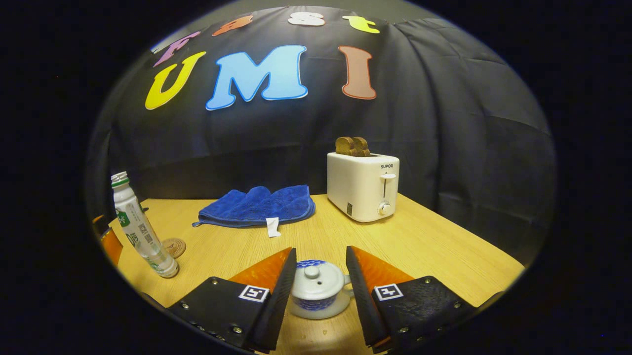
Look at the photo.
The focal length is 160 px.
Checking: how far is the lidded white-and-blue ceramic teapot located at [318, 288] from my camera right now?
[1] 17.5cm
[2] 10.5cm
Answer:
2
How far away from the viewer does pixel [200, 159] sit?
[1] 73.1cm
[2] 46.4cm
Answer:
2
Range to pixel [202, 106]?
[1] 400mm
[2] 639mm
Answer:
1
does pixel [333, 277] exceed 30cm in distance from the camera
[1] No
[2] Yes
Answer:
1
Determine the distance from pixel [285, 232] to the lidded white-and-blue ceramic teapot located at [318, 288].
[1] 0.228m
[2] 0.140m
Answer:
1
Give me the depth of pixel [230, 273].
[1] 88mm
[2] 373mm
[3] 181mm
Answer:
3
